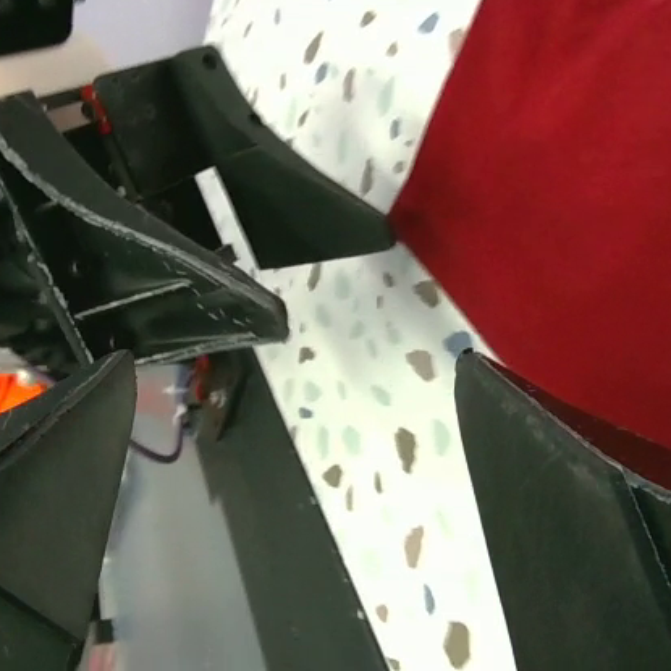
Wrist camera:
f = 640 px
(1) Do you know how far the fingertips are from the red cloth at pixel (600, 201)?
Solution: 11.0 centimetres.
